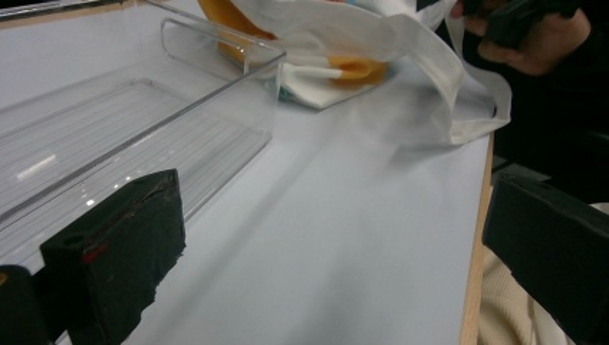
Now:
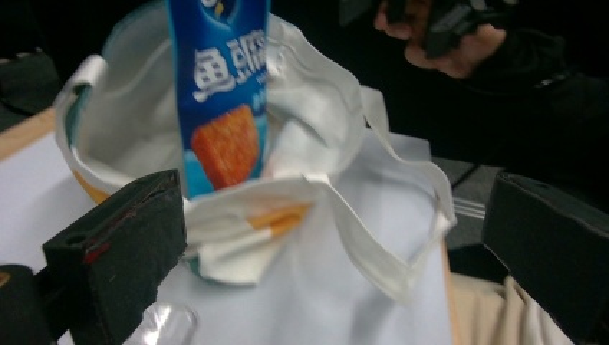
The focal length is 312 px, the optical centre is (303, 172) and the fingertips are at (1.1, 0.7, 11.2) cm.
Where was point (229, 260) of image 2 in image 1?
[302, 81]
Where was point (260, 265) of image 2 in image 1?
[326, 97]
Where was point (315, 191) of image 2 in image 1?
[389, 52]
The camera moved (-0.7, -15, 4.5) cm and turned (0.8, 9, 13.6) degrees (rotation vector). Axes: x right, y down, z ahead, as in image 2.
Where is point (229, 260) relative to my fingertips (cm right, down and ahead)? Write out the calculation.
Same point in image 1: (302, 81)
Lens distortion: small
Corrected for the turn = (302, 81) rotated by (-0.8, -9, -13.6) degrees = (232, 93)
Shift in y = 93 - 260 = -167 px
Pixels from centre = 93 - 172 = -79 px
Depth = (focal length * move down - pixels from centre * move ahead) / shift = (312 * (-15) - (-79) * 4.5) / (-167) = (-4680 - (-355.5)) / (-167) = -4324.5 / (-167) = 25.9 cm
Right of the camera = (x - centre x) * depth / focal length = (229 - 303) * 25.9 / 312 = -6.1 cm
Down from the camera = (y - centre y) * depth / focal length = (260 - 172) * 25.9 / 312 = 7.3 cm
Offset = (right, down, depth) - fingertips = (-6.1, 7.3, 25.9) - (1.1, 0.7, 11.2) = (-7.2, 6.6, 14.7) cm
Between the fingers? no
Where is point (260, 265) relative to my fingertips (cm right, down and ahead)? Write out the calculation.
Same point in image 1: (326, 97)
Lens distortion: small
Corrected for the turn = (326, 97) rotated by (-0.8, -9, -13.6) degrees = (260, 104)
Shift in y = 104 - 265 = -161 px
Pixels from centre = 104 - 172 = -68 px
Depth = (focal length * move down - pixels from centre * move ahead) / shift = (312 * (-15) - (-68) * 4.5) / (-161) = (-4680 - (-306)) / (-161) = -4374 / (-161) = 27.2 cm
Right of the camera = (x - centre x) * depth / focal length = (260 - 303) * 27.2 / 312 = -3.7 cm
Down from the camera = (y - centre y) * depth / focal length = (265 - 172) * 27.2 / 312 = 8.1 cm
Offset = (right, down, depth) - fingertips = (-3.7, 8.1, 27.2) - (1.1, 0.7, 11.2) = (-4.8, 7.4, 16.0) cm
Between the fingers? no
